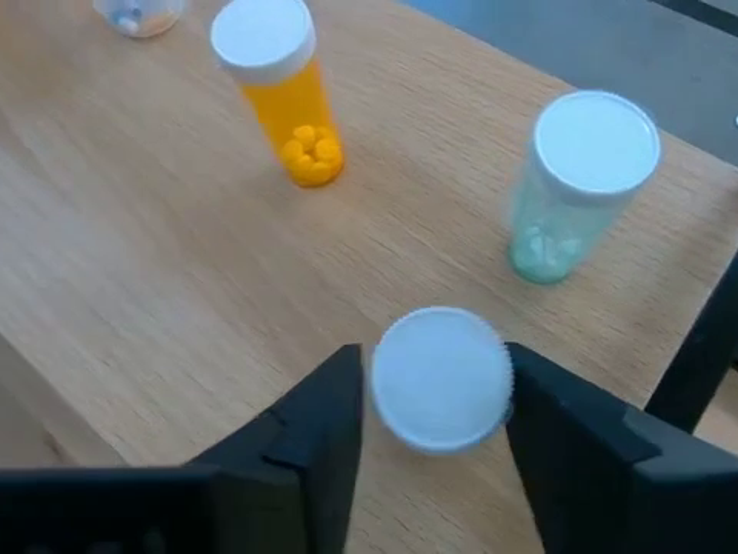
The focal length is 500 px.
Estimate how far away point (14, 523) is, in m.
0.04
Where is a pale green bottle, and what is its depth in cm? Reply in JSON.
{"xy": [577, 193], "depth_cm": 10.4}
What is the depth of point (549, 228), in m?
0.13
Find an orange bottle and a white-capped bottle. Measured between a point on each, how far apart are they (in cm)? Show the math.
Orange bottle: pixel (277, 93), depth ≈ 13.3 cm
White-capped bottle: pixel (440, 377), depth ≈ 8.8 cm
Offset in the image plane ≈ 7.7 cm
Depth offset = 13.3 - 8.8 = 4.5 cm
Distance = √(offset in the image plane² + depth offset²) = √(7.7² + 4.5²) = 8.9 cm
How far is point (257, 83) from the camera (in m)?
0.13
